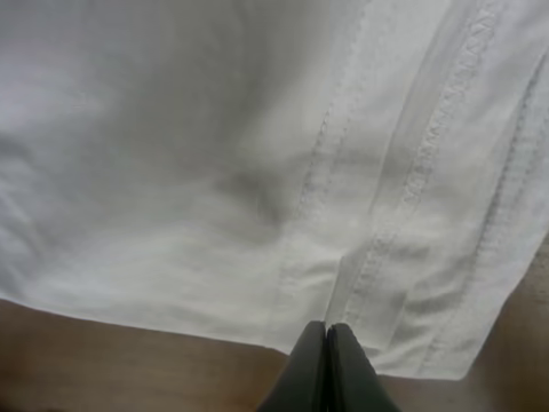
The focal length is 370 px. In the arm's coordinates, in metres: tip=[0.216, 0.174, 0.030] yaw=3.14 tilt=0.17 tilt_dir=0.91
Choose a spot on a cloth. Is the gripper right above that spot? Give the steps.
Cloth: pixel (259, 166)
Spot straight below the gripper: (337, 252)
Error right in the picture ≈ -0.025 m
Error up in the picture ≈ 0.029 m
Picture right, in the arm's axes = (cos(yaw), sin(yaw)) = (cos(3.14), sin(3.14)) = (-1.000, 0.002)
Picture up, in the arm's axes = (-sin(yaw), cos(yaw)) = (-0.002, -1.000)
Move = error right × picture right + error up × picture up = -0.025 × (-1.000, 0.002) + 0.029 × (-0.002, -1.000) = (0.025, -0.029) m
New position = tip + move = (0.216, 0.174) + (0.025, -0.029) = (0.241, 0.145) m
Distance to move = √(0.025² + (-0.029)²) = 0.038 m
Lined up (within 0.02 m)? 0.038 ≥ 0.02, so no
